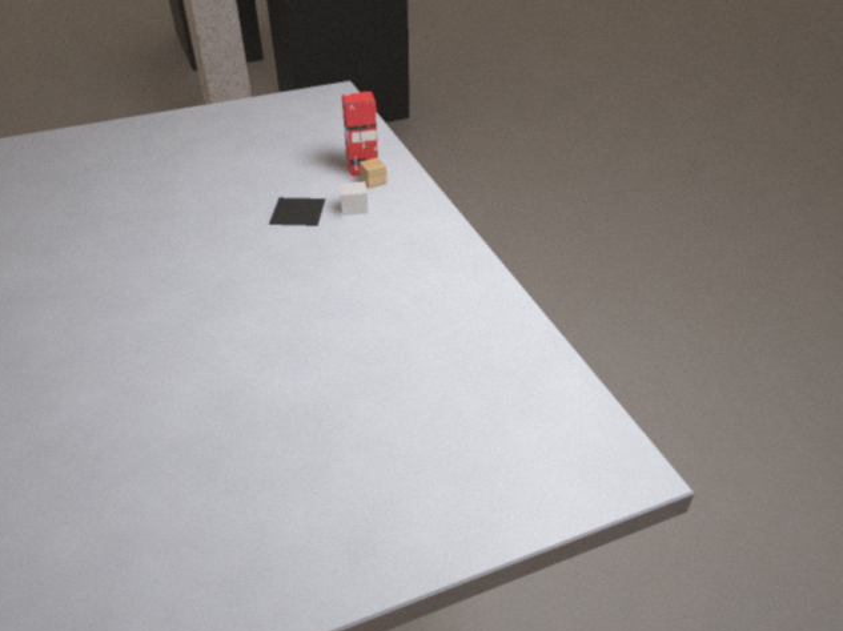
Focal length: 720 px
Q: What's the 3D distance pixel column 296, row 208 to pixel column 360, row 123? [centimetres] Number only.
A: 14.0
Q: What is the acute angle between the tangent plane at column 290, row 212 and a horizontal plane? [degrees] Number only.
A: 0
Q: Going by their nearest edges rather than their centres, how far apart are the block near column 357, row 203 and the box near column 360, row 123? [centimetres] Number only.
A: 6.8
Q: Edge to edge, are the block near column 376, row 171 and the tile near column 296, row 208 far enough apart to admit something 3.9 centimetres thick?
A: yes
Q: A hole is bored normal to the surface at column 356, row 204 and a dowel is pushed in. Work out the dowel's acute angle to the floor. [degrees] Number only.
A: 0
